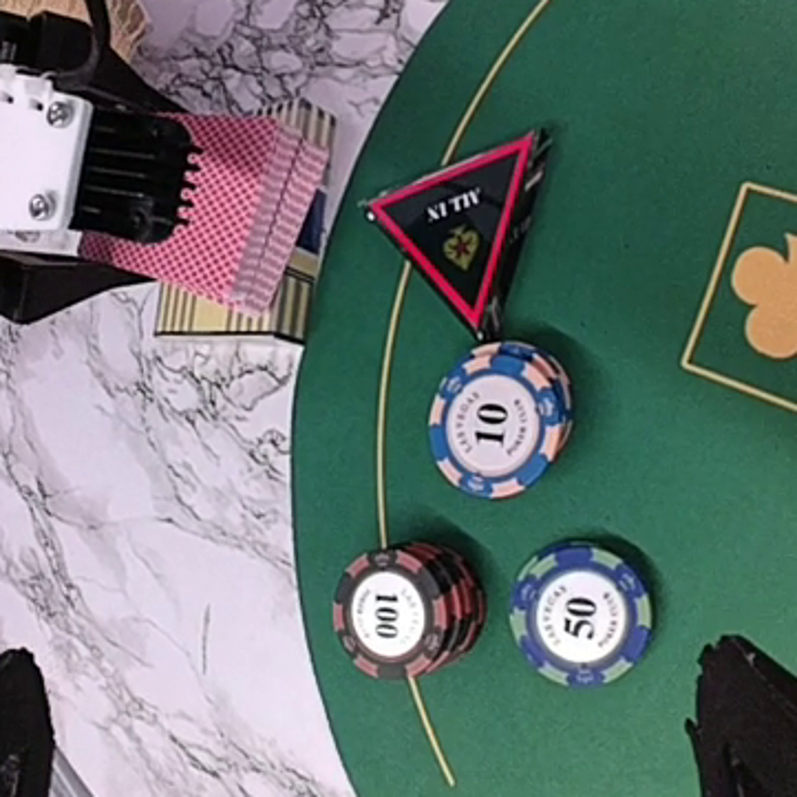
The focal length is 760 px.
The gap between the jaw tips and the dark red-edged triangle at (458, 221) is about 16cm.
